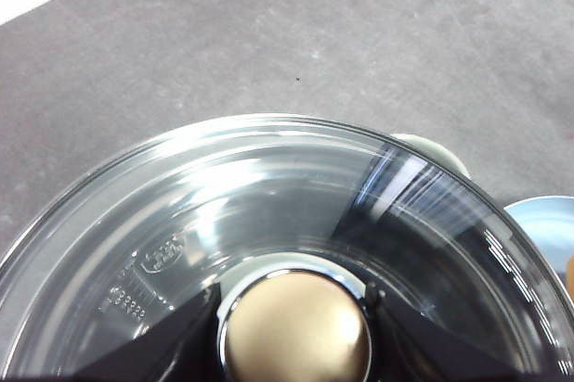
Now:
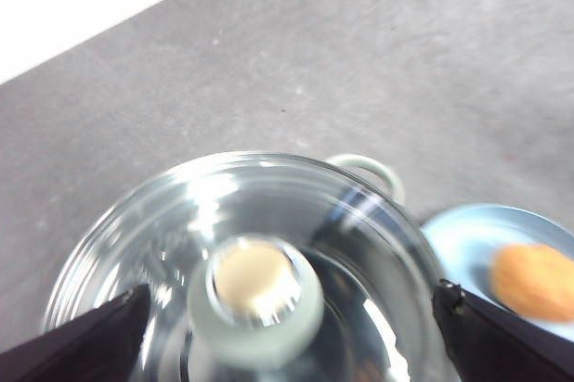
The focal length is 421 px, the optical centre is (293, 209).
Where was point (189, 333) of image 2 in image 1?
hidden
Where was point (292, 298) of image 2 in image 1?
hidden
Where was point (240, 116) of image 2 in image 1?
[246, 85]
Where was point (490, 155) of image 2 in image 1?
[547, 133]
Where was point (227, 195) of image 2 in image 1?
[238, 187]
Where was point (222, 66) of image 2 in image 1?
[223, 25]
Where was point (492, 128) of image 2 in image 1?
[547, 101]
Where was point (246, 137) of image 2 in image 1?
[254, 111]
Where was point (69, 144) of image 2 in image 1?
[40, 118]
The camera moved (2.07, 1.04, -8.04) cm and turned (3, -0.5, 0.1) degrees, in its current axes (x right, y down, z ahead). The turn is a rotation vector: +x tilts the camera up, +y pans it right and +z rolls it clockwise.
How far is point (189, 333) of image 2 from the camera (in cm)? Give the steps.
Match in image 1: hidden, so can't triangulate
Depth by eye ≈ 32.8 cm
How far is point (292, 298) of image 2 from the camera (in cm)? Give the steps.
Match in image 1: hidden, so can't triangulate
Depth by eye ≈ 21.3 cm
